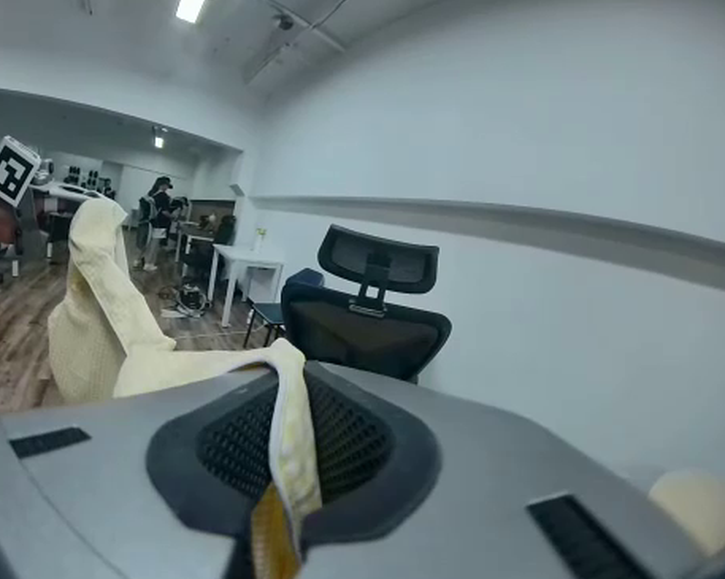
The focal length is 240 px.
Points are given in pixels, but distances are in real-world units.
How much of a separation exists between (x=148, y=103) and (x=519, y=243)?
3.930m

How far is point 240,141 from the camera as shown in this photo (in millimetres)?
2686

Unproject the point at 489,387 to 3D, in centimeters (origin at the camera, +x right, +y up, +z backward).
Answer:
(69.7, -54.0, -127.7)

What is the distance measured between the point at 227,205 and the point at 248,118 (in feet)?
5.594

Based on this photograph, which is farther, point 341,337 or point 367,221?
point 367,221

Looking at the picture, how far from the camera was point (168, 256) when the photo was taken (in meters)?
3.937

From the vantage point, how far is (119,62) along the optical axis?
1.087 m

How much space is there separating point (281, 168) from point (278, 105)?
1.101 meters

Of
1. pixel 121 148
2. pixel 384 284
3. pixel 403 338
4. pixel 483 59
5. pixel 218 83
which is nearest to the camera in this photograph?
pixel 384 284

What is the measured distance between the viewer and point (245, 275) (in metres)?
3.222

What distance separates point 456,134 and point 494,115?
235mm

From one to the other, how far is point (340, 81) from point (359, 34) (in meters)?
0.502

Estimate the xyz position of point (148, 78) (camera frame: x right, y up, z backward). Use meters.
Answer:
(-2.514, 2.547, -1.452)

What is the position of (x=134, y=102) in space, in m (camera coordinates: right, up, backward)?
(-2.651, 2.194, -1.468)

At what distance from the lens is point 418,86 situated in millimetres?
1289

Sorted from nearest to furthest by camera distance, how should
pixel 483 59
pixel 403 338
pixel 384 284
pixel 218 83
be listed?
pixel 384 284 → pixel 403 338 → pixel 483 59 → pixel 218 83

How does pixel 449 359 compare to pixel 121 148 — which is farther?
pixel 121 148

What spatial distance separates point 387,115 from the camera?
146.8 centimetres

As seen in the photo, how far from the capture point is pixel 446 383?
4.718 feet

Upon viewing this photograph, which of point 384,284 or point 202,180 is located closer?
point 384,284

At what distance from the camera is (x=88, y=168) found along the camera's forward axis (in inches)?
92.03

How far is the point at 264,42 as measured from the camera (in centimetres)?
171.2

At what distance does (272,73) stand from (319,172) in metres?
1.808
